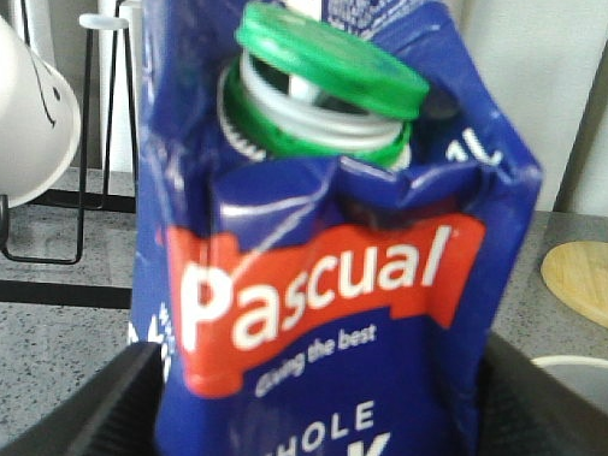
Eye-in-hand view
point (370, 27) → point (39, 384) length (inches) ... 10.0
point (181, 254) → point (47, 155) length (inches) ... 10.2
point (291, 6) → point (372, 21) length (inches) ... 0.6
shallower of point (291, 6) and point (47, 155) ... point (291, 6)
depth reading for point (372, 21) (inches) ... 4.2
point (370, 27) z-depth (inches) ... 4.2
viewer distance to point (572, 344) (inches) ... 15.0
